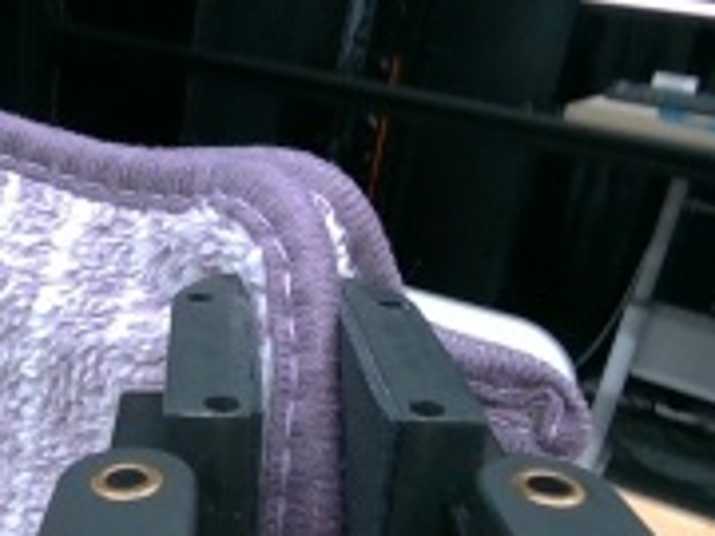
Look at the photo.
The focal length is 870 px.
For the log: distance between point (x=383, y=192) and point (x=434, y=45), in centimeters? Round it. 38 centimeters
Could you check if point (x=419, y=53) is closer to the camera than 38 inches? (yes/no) no
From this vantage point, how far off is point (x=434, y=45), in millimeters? 2032 millimeters
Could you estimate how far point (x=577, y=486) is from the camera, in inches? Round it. 3 inches
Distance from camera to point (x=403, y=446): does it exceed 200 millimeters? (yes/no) no
